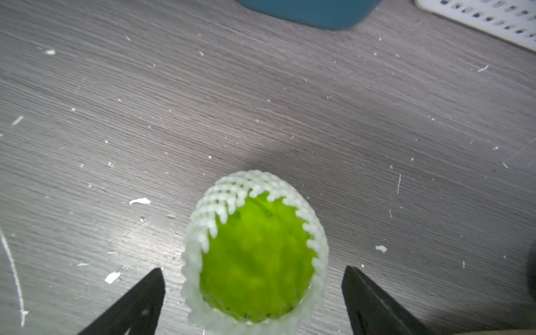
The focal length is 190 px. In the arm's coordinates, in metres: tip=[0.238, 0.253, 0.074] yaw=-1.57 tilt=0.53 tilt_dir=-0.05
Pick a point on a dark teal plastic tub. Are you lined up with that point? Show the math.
Dark teal plastic tub: at (326, 14)
Spot straight below the gripper: (257, 239)
Gap right in the picture ≈ 0.053 m
Gap up in the picture ≈ 0.167 m
Picture right, in the arm's axes = (cos(yaw), sin(yaw)) = (cos(-1.57), sin(-1.57)) = (0.001, -1.000)
Picture up, in the arm's axes = (-sin(yaw), cos(yaw)) = (1.000, 0.001)
Move = gap right × picture right + gap up × picture up = 0.053 × (0.001, -1.000) + 0.167 × (1.000, 0.001) = (0.167, -0.053) m
Goal = tip + move = (0.238, 0.253) + (0.167, -0.053) = (0.405, 0.200) m
Distance to move = √(0.167² + (-0.053)²) = 0.175 m
Lined up (within 0.02 m)? 0.175 ≥ 0.02, so no
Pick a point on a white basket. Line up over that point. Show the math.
White basket: at (477, 13)
Spot straight below the gripper: (257, 239)
Gap right in the picture ≈ 0.188 m
Gap up in the picture ≈ 0.181 m
Picture right, in the arm's axes = (cos(yaw), sin(yaw)) = (cos(-1.57), sin(-1.57)) = (0.001, -1.000)
Picture up, in the arm's axes = (-sin(yaw), cos(yaw)) = (1.000, 0.001)
Move = gap right × picture right + gap up × picture up = 0.188 × (0.001, -1.000) + 0.181 × (1.000, 0.001) = (0.181, -0.188) m
Goal = tip + move = (0.238, 0.253) + (0.181, -0.188) = (0.419, 0.065) m
Distance to move = √(0.181² + (-0.188)²) = 0.261 m
Lined up before moving (within 0.02 m)? 0.261 ≥ 0.02, so no
